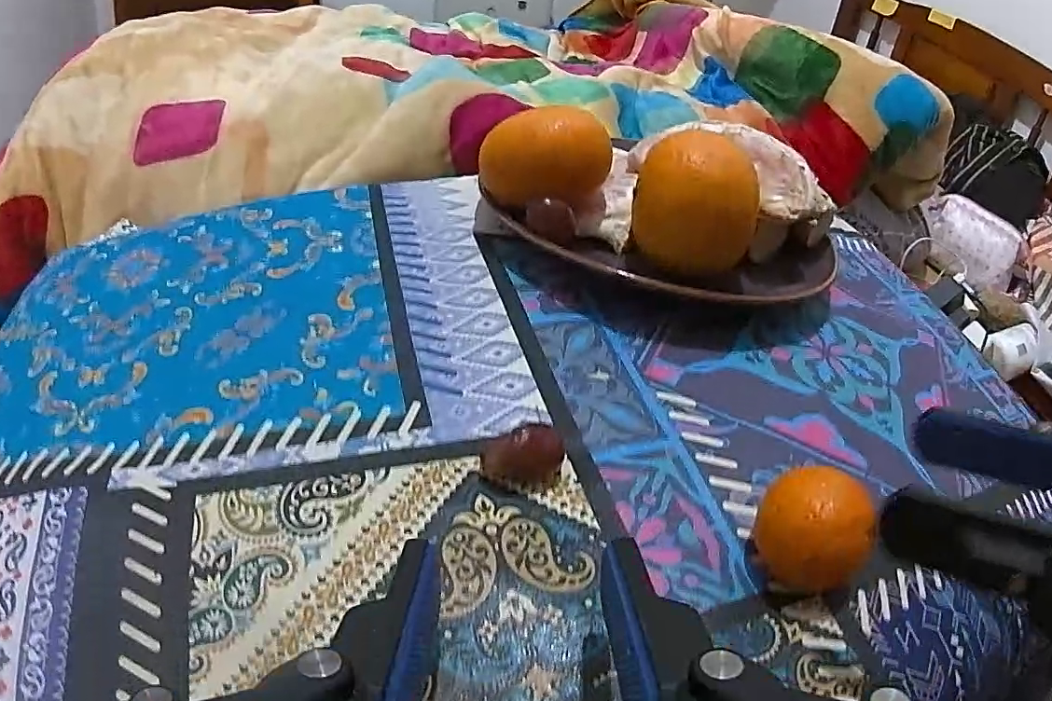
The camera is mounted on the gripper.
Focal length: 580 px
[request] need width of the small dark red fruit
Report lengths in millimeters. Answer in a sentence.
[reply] Edge to edge, the small dark red fruit spans 25 mm.
